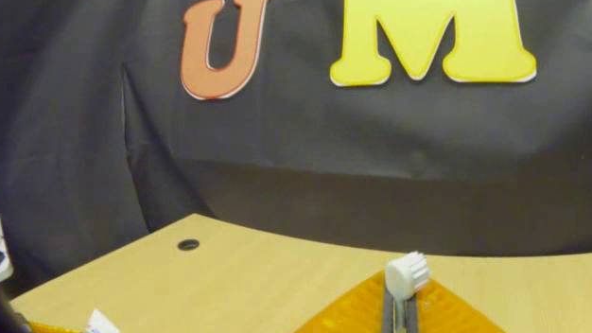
the surface at (375, 196) depth (from camera): 20.5 inches
the toothbrush located at (409, 273) depth (from camera): 4.2 inches
the surface at (335, 216) depth (from camera): 22.7 inches
the surface at (186, 95) depth (from camera): 28.9 inches
the surface at (440, 139) depth (from camera): 17.3 inches
the surface at (306, 276) depth (from camera): 18.7 inches
the surface at (348, 271) depth value: 18.5 inches
the surface at (527, 7) depth value: 12.8 inches
